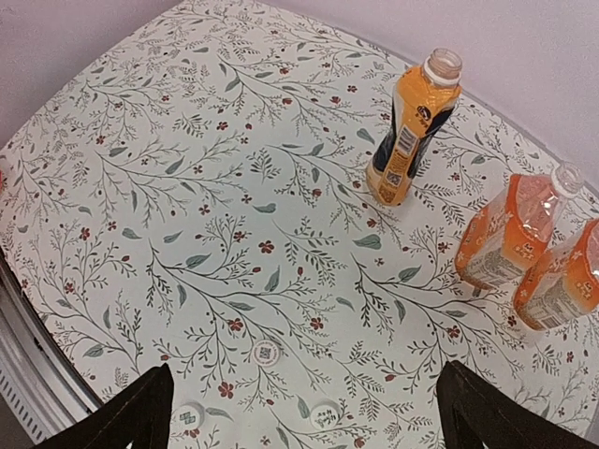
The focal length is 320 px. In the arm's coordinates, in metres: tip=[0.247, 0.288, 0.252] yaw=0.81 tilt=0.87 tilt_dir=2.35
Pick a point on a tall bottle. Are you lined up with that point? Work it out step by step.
Tall bottle: at (558, 290)
Where the gripper would land, going straight down: (296, 366)
Offset right in the image ~ 0.264 m
Offset up in the image ~ 0.044 m
Image right, in the arm's axes = (cos(yaw), sin(yaw)) = (cos(0.81), sin(0.81)) = (0.689, 0.724)
Image up, in the arm's axes = (-sin(yaw), cos(yaw)) = (-0.724, 0.689)
Move = offset right * image right + offset up * image up = 0.264 * (0.689, 0.724) + 0.044 * (-0.724, 0.689) = (0.150, 0.221) m
Goal = tip + move = (0.247, 0.288) + (0.150, 0.221) = (0.397, 0.509) m
Distance to move = sqrt(0.150**2 + 0.221**2) = 0.267 m
Lined up (within 0.02 m)? 0.267 >= 0.02, so no
